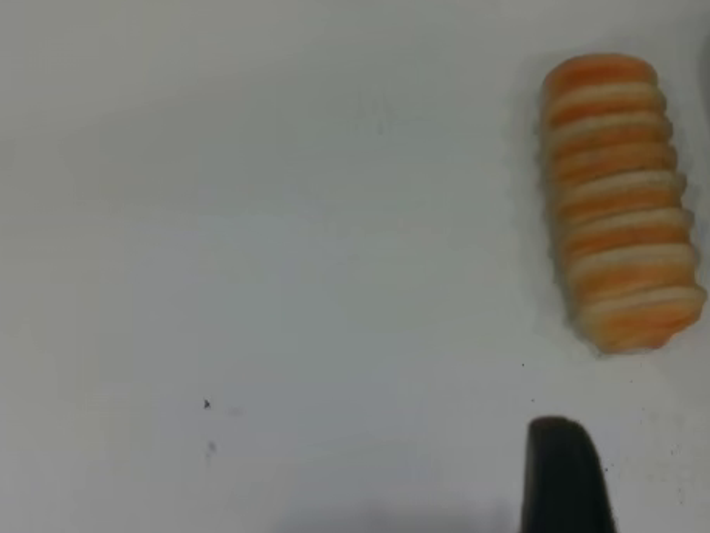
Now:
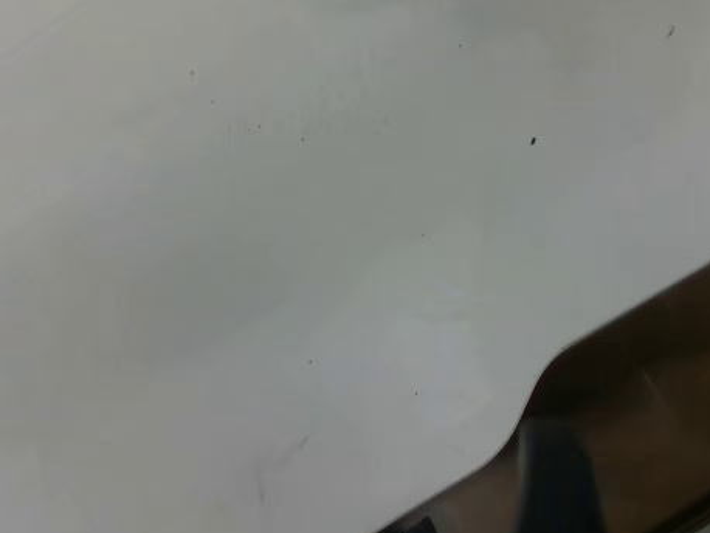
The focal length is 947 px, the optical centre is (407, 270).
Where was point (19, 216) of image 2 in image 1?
[322, 455]
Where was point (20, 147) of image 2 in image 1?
[343, 390]
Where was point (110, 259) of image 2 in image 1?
[388, 528]
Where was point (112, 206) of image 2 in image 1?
[404, 476]
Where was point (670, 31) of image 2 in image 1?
out of view
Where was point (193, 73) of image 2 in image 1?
[515, 371]
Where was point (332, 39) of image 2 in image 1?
[656, 383]
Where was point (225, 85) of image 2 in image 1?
[541, 394]
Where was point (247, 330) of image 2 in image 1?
out of view
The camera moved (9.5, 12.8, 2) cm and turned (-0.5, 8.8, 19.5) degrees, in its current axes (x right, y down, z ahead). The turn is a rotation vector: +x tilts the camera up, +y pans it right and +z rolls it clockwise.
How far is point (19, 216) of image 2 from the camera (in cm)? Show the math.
In image 1: (322, 455)
Lens distortion: small
With the camera's turn undone = (322, 455) rotated by (0.5, -8.8, -19.5) degrees = (243, 493)
Parallax in y = 493 - 216 = 277 px
Pixels from centre = 493 - 270 = 223 px
Depth = (focal length * move down - pixels from centre * move ahead) / parallax = (947 * 12.8 - 223 * 2) / 277 = (12121.6 - 446) / 277 = 11675.6 / 277 = 42.2 cm
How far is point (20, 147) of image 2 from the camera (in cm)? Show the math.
In image 1: (343, 390)
Lens distortion: small
With the camera's turn undone = (343, 390) rotated by (0.5, -8.8, -19.5) degrees = (241, 424)
Parallax in y = 424 - 147 = 277 px
Pixels from centre = 424 - 270 = 154 px
Depth = (focal length * move down - pixels from centre * move ahead) / parallax = (947 * 12.8 - 154 * 2) / 277 = (12121.6 - 308) / 277 = 11813.6 / 277 = 42.6 cm
